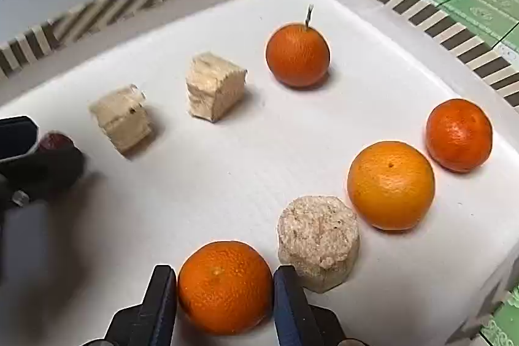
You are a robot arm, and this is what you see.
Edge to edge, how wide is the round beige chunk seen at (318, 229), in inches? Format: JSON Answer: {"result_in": 1.1}
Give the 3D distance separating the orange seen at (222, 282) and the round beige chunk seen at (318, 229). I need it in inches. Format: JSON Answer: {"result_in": 1.5}
